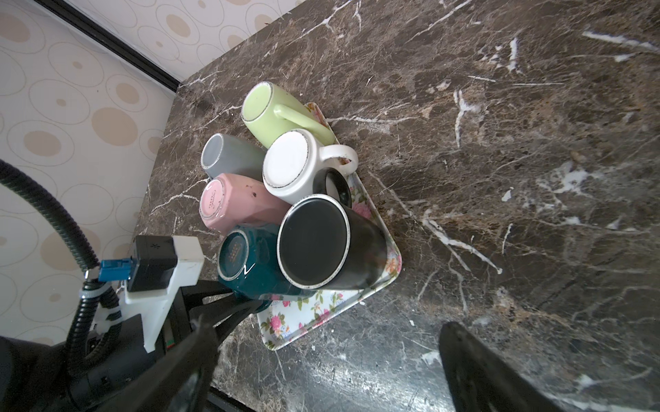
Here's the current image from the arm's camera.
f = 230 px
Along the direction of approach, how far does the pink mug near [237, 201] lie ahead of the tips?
7.2 inches

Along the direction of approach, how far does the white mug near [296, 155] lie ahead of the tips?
7.8 inches

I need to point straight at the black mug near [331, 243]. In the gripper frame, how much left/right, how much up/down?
right 0.1 inches, down 1.1 inches

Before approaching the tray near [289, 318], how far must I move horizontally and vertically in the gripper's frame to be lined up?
left 2.0 inches, down 7.0 inches

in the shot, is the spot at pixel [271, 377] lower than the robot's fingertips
yes

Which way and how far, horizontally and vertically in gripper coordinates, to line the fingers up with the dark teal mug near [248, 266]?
left 3.0 inches, down 2.4 inches

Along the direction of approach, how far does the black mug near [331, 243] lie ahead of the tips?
3.8 inches

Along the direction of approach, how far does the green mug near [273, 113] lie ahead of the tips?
9.5 inches

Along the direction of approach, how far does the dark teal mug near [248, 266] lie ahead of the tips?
4.3 inches

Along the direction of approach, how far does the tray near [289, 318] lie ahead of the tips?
5.9 inches

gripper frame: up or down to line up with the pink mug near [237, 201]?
down

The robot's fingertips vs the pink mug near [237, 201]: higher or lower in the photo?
lower

